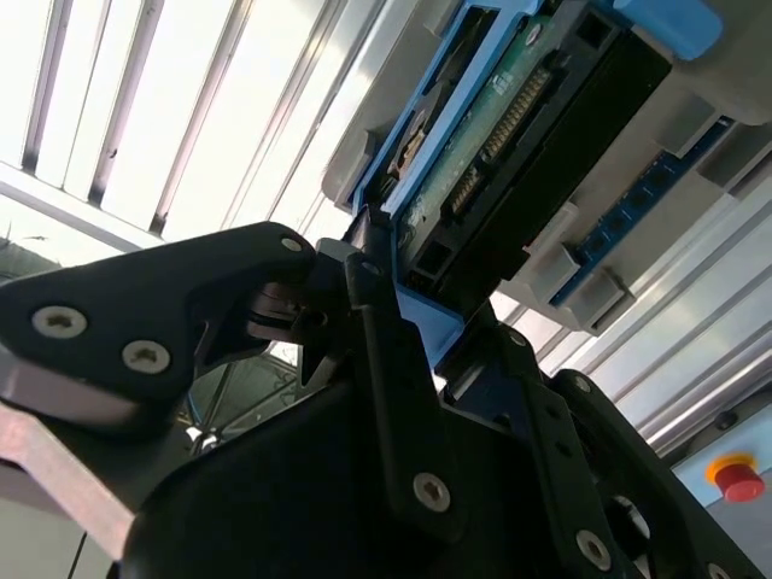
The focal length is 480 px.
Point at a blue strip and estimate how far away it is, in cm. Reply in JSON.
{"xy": [664, 174], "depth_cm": 25.8}
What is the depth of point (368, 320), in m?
0.092
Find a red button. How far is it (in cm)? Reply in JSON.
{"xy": [738, 481], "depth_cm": 35.0}
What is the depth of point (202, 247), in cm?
9.3
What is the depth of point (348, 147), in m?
0.273
